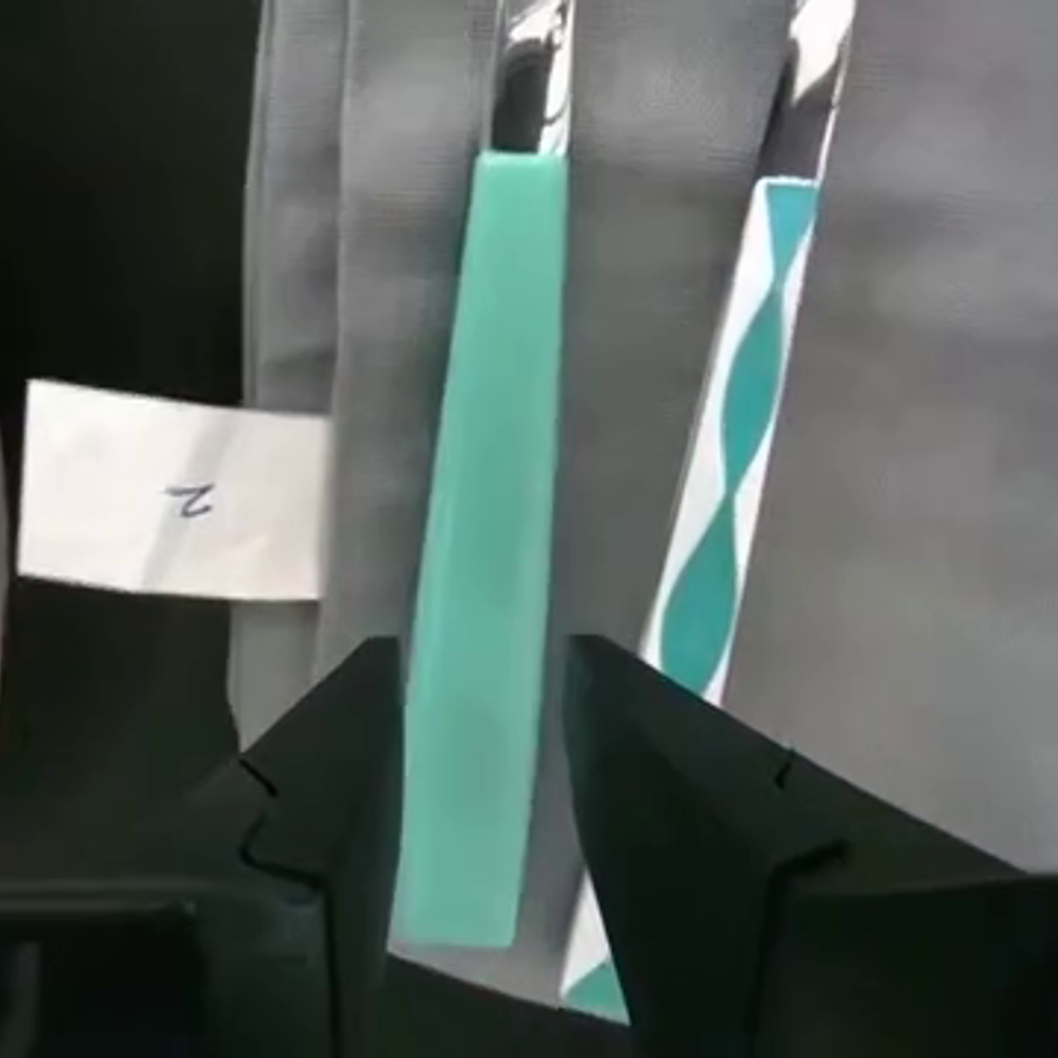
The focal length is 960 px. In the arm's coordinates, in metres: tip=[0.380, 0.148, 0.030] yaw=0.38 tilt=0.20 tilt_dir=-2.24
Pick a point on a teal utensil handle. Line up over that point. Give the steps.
Teal utensil handle: at (477, 501)
Where the gripper would land: (511, 630)
Error right in the picture ≈ -0.004 m
Error up in the picture ≈ 0.016 m
Picture right, in the arm's axes = (cos(yaw), sin(yaw)) = (cos(0.38), sin(0.38)) = (0.929, 0.371)
Picture up, in the arm's axes = (-sin(yaw), cos(yaw)) = (-0.371, 0.929)
Move = error right · picture right + error up · picture up = -0.004 · (0.929, 0.371) + 0.016 · (-0.371, 0.929) = (-0.010, 0.013) m
New position = tip + move = (0.380, 0.148) + (-0.010, 0.013) = (0.370, 0.161) m
Distance to move = √((-0.010)² + 0.013²) = 0.016 m
Already lined up (within 0.02 m)? 0.016 < 0.02, so yes
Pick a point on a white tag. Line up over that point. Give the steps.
White tag: at (177, 495)
Where the gripper would land: (511, 630)
Error right in the picture ≈ -0.046 m
Error up in the picture ≈ 0.012 m
Picture right, in the arm's axes = (cos(yaw), sin(yaw)) = (cos(0.38), sin(0.38)) = (0.929, 0.371)
Picture up, in the arm's axes = (-sin(yaw), cos(yaw)) = (-0.371, 0.929)
Move = error right · picture right + error up · picture up = -0.046 · (0.929, 0.371) + 0.012 · (-0.371, 0.929) = (-0.047, -0.006) m
New position = tip + move = (0.380, 0.148) + (-0.047, -0.006) = (0.333, 0.142) m
Distance to move = √((-0.047)² + (-0.006)²) = 0.047 m
Already lined up (within 0.02 m)? 0.047 ≥ 0.02, so no
